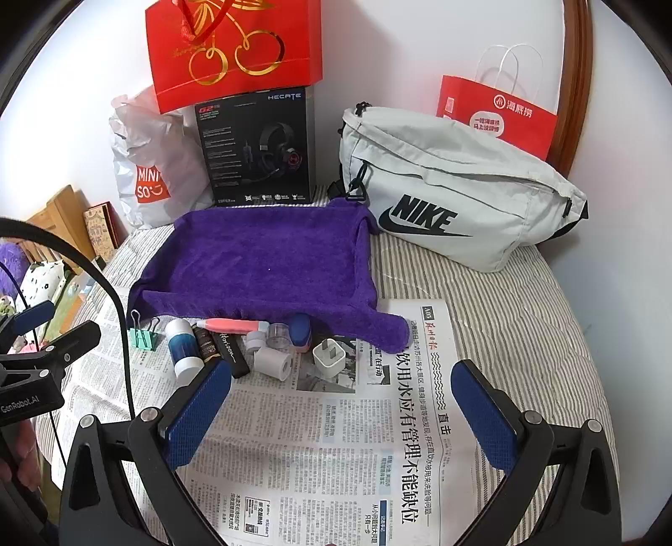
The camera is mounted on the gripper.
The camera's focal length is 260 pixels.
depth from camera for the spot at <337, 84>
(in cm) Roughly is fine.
38 cm
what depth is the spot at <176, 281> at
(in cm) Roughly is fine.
34 cm
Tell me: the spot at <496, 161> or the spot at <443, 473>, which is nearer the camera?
the spot at <443, 473>
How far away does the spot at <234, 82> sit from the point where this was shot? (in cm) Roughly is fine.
29 cm
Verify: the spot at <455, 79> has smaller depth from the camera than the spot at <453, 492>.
no
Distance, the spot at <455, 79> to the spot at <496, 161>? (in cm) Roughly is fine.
17 cm
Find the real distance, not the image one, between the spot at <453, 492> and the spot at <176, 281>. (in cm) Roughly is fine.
44 cm
